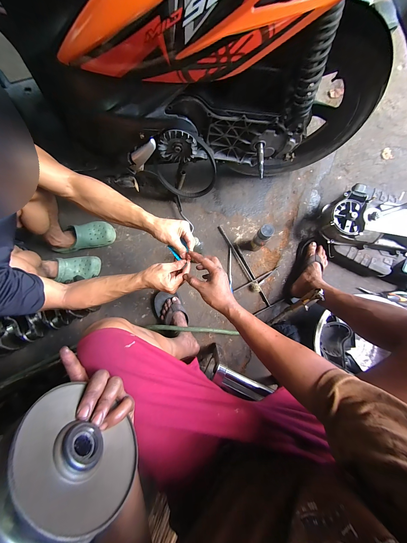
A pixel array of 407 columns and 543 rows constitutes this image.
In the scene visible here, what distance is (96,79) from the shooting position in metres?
0.361

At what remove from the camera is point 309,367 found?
0.305m

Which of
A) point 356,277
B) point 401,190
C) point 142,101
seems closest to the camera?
point 142,101

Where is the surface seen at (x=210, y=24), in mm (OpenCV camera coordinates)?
(9, -331, 263)

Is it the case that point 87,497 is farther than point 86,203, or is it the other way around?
point 86,203

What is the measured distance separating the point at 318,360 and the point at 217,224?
67.1 cm

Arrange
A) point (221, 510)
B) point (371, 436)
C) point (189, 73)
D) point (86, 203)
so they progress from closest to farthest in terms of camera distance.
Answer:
point (371, 436) → point (221, 510) → point (189, 73) → point (86, 203)

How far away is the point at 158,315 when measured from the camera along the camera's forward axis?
2.600ft

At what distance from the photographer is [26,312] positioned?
17.17 inches

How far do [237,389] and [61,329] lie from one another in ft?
2.528

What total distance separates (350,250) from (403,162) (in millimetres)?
582

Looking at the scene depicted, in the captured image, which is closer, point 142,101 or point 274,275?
point 142,101

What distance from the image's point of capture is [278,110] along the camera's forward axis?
505mm

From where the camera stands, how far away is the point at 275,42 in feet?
1.011

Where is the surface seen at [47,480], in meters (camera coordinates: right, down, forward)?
(-0.137, 0.183, 0.172)

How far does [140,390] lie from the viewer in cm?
30.5

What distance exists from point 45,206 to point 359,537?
2.680 feet

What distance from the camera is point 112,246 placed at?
2.842 feet

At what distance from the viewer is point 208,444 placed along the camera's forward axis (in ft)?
1.142

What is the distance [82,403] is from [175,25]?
0.499 m

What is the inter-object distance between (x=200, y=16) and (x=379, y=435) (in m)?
0.550

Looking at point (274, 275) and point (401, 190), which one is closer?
point (274, 275)

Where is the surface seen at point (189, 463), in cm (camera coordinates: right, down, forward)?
(-2.4, 32.8, 33.6)
